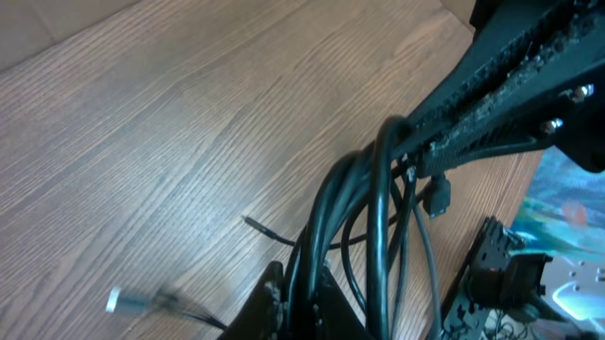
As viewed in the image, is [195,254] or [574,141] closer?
[574,141]

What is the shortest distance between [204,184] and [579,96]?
17.28 inches

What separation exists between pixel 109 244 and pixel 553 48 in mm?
483

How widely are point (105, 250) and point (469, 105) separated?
455 millimetres

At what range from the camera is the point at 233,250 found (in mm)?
456

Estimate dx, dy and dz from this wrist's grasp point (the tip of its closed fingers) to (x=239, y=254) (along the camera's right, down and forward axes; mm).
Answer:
(-94, 92, 362)

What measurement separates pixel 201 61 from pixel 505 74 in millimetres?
504

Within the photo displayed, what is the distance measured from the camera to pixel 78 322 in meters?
0.375

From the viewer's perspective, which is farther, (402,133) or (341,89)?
(341,89)

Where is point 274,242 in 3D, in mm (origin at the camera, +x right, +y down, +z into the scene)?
(-45, 112, 478)

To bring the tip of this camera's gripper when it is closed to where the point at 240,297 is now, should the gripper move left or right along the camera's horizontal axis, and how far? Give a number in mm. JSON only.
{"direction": "left", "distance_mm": 90}

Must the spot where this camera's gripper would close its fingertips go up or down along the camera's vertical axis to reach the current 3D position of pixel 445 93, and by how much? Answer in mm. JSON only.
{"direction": "up", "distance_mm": 64}

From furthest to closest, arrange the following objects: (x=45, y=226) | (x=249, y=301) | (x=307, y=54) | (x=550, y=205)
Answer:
(x=550, y=205) > (x=307, y=54) > (x=45, y=226) > (x=249, y=301)

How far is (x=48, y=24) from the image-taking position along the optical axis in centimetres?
43.3

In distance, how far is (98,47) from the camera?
479 millimetres

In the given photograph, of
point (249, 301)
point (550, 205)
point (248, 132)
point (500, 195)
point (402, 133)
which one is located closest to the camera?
point (249, 301)

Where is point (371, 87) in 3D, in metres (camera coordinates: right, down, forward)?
(0.140, -0.170, 0.628)

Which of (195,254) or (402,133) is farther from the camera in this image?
(195,254)

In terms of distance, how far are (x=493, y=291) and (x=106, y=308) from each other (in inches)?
21.49

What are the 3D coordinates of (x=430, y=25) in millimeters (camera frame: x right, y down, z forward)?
(309, -352, 742)

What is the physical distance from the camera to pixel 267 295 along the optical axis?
71 mm

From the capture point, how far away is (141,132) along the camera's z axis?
46.3 centimetres

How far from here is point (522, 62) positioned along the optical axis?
0.374 ft

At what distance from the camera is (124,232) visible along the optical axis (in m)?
0.418

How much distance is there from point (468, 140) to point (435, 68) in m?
0.666

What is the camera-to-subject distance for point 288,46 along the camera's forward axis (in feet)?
1.946

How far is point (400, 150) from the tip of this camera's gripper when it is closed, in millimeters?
64
